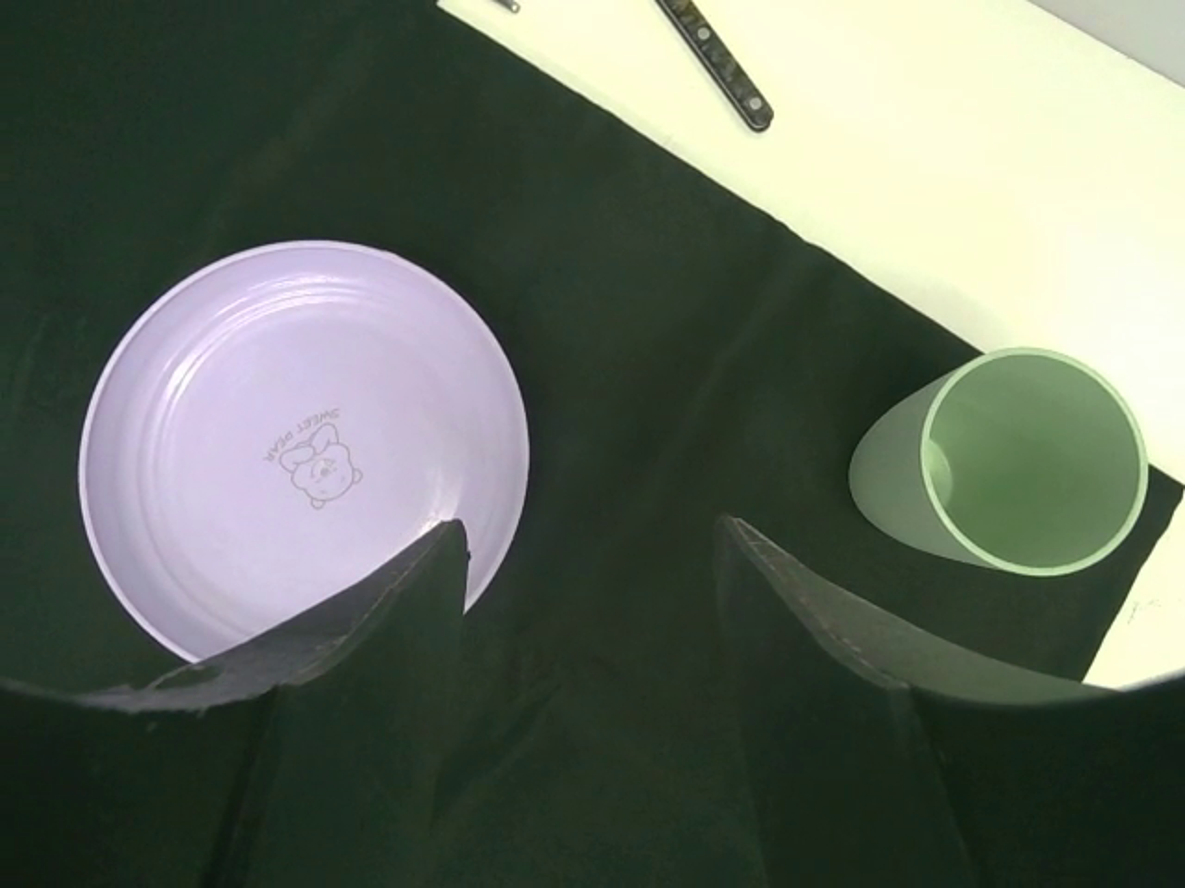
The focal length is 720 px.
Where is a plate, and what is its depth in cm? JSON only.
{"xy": [310, 406], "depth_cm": 34.0}
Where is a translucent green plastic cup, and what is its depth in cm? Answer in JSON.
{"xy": [1010, 467], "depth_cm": 30.7}
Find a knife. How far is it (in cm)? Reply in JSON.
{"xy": [750, 111], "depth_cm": 36.2}
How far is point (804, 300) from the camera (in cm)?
35.0
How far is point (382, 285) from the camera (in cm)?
33.5
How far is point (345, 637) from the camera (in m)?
0.087
